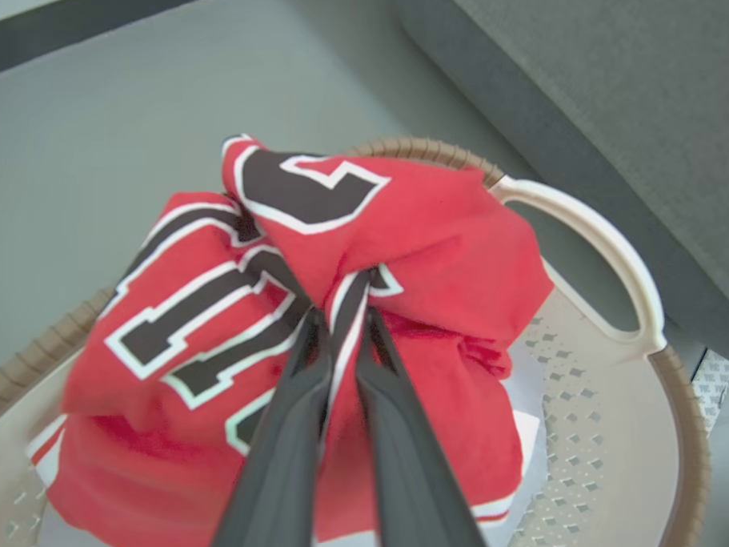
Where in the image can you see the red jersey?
(206, 315)

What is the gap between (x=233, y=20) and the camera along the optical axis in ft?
1.358

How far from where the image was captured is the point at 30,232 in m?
0.275

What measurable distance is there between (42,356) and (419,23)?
1.169 feet

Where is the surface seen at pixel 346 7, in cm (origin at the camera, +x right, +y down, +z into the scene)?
(-2.1, -31.9, 47.1)

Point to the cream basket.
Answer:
[602, 244]

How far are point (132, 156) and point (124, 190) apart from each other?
34 millimetres

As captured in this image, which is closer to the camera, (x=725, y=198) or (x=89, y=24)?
(x=725, y=198)

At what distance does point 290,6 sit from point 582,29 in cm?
33.0

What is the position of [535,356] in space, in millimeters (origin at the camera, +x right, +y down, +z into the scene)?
(103, 50, 240)

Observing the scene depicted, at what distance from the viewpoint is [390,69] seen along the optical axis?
450 mm

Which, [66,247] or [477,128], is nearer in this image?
[66,247]

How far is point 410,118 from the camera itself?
42.9 centimetres

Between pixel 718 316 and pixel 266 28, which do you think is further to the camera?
pixel 266 28

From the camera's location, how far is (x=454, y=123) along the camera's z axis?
0.418 m

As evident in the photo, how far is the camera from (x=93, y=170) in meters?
0.308

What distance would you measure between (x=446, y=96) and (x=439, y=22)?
113 millimetres

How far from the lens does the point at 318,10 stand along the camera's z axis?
0.457 metres

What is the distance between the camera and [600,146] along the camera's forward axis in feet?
0.959
